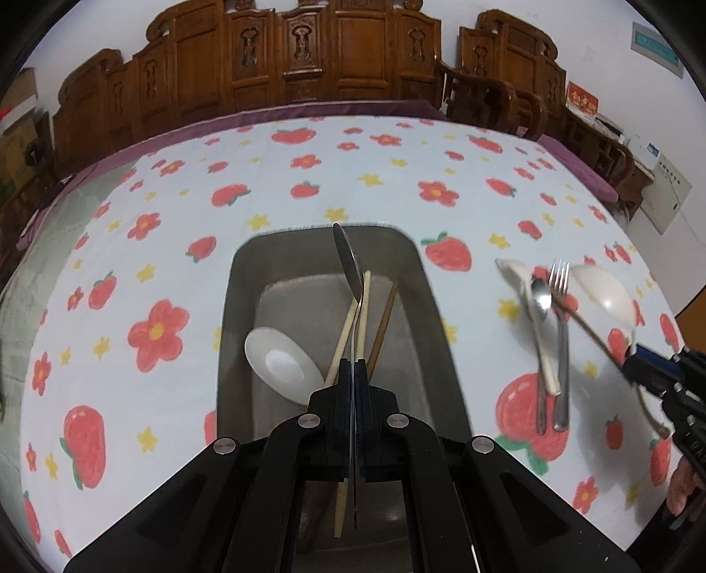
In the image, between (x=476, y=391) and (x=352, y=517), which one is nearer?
(x=352, y=517)

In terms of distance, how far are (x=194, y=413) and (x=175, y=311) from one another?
0.095 m

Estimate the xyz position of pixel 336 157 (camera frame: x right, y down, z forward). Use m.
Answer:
(-0.022, -0.205, 0.353)

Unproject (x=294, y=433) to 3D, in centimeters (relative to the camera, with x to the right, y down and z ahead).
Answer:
(-1.7, 4.0, 7.2)

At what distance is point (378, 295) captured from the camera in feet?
0.702

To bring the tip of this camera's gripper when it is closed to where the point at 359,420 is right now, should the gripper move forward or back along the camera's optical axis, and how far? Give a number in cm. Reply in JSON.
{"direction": "back", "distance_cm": 4.5}

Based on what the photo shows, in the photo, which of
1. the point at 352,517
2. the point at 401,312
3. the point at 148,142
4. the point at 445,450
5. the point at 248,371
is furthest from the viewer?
the point at 148,142

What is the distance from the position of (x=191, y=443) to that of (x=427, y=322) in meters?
0.180

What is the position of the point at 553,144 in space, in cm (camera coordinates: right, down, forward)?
(95.1, -73.8, 86.0)

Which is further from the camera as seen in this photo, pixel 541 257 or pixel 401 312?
pixel 541 257

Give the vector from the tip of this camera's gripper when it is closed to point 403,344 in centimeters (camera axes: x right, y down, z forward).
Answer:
(3.7, -0.2, 6.2)

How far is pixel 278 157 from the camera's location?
1.167 ft

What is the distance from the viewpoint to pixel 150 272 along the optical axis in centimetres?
22.6

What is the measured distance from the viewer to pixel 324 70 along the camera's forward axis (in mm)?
808

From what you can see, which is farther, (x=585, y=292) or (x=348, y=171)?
(x=348, y=171)

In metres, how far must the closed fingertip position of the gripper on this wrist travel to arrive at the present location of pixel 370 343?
0.062

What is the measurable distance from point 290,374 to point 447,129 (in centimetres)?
56.3

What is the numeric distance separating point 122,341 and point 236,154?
335 mm

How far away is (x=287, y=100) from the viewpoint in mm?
877

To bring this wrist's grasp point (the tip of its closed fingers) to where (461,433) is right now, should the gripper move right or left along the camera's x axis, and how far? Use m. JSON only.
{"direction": "right", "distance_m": 0.057}

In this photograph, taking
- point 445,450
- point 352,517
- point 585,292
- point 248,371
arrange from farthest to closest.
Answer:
point 585,292 > point 248,371 > point 352,517 > point 445,450

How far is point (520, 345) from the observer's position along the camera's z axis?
19.4 cm

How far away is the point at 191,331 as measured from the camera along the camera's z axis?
192 mm

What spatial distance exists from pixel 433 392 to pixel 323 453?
11.4cm

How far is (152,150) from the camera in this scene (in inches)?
27.66

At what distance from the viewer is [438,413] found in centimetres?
15.6

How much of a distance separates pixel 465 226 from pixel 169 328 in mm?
312
